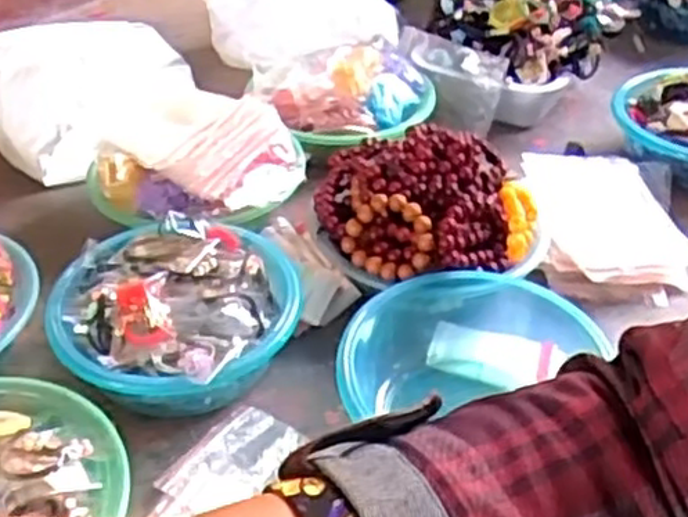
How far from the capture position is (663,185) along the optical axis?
1.05 meters

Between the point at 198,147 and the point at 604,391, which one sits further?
the point at 198,147

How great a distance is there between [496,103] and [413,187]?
34.7 cm

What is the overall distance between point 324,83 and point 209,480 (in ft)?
1.86

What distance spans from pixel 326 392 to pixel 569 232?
0.30 m

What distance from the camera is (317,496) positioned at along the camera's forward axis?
298 millimetres

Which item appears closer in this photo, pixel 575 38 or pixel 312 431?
pixel 312 431

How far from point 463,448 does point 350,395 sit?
458mm

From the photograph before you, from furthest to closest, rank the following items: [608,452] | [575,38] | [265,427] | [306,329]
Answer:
1. [575,38]
2. [306,329]
3. [265,427]
4. [608,452]

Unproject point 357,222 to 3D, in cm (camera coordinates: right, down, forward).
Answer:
(1.3, -3.4, 85.2)

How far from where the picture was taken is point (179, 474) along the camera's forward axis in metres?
0.73

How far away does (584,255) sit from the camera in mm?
907

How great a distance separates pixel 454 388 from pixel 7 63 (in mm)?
698

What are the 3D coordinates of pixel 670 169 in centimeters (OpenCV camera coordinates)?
(37.7, -10.3, 105.6)

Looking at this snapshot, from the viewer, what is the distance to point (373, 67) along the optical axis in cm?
111.1

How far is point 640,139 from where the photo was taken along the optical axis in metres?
1.09

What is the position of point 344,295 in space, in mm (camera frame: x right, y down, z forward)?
(-1, 37, 884)

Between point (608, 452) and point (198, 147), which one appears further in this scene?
point (198, 147)

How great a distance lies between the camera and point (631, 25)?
134.1 centimetres

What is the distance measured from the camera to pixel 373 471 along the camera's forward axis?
0.31 metres

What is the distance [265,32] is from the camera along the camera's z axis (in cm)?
122.6

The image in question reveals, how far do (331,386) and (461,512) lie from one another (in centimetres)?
53.5

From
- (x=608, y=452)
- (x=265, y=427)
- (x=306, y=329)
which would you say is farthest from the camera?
(x=306, y=329)
